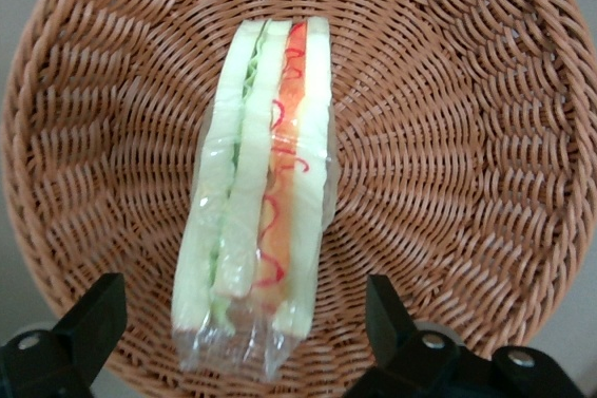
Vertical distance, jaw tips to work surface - 10 cm
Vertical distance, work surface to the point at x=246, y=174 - 10 cm
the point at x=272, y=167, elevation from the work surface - 9 cm
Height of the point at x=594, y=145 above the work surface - 6 cm
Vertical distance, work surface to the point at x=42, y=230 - 5 cm
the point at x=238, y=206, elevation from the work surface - 11 cm
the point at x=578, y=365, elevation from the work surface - 0 cm
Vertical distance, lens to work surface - 25 cm
